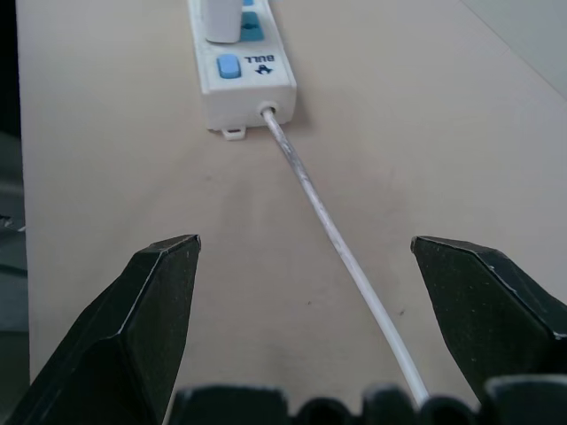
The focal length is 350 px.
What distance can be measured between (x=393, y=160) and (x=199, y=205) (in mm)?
142

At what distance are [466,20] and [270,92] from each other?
30.0 cm

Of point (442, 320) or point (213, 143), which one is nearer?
point (442, 320)

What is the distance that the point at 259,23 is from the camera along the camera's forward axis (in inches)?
9.51

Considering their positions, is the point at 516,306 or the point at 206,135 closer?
the point at 516,306

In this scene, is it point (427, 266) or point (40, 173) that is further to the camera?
point (40, 173)

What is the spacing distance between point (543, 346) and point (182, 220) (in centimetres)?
18.3

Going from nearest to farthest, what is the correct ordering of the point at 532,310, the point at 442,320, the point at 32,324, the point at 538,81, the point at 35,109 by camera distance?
the point at 532,310 < the point at 442,320 < the point at 32,324 < the point at 35,109 < the point at 538,81

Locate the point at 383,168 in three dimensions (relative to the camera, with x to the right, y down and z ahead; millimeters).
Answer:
(74, -31, 249)

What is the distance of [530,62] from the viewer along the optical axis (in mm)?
355

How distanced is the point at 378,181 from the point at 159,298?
19.8cm

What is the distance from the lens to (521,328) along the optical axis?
2.44 inches

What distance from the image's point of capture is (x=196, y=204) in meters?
0.216

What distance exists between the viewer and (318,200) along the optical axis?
207 millimetres

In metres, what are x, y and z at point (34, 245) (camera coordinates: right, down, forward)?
(-0.136, 0.019, 0.192)

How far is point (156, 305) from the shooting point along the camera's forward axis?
0.069 meters

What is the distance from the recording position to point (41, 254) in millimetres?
190

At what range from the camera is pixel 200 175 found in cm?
22.8

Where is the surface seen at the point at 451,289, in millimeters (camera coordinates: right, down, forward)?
(41, 19, 83)

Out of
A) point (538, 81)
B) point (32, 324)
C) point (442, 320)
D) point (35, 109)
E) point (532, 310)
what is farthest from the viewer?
point (538, 81)

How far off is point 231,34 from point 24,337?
0.677 feet

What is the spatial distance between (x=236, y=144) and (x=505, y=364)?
209 mm

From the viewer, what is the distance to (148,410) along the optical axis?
2.48 inches
